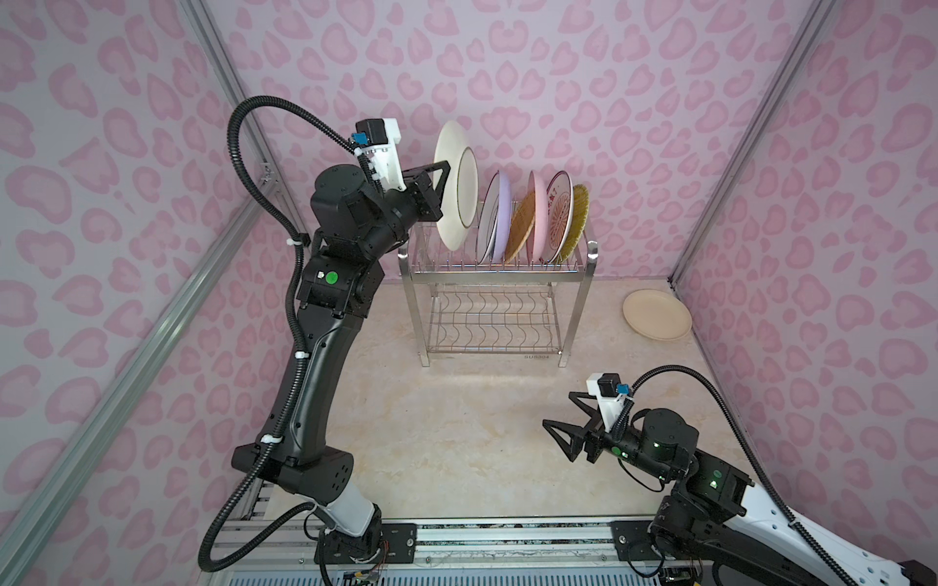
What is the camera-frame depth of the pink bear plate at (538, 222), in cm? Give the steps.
True size ≈ 16.8 cm
Edges: (535, 264), (540, 179)
Size in pixels = sqrt((540 - 535)^2 + (264 - 179)^2) = 85 px
Focal length ≈ 370 px
Distance = focal length * true size / size in pixels = 370 * 16.8 / 85 = 73.1 cm
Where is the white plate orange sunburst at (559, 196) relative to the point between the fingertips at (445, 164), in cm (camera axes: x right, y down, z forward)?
22.9, -3.1, 25.6
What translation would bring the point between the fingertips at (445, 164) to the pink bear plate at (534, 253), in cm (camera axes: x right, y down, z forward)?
16.3, 10.9, 17.7
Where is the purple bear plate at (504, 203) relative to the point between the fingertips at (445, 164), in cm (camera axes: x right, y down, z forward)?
10.0, 2.1, 13.2
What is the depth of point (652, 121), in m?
0.881
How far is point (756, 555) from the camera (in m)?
0.568
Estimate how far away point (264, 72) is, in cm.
78.5
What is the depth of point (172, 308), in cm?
64.2
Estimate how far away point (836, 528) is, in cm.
71.7
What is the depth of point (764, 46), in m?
0.766
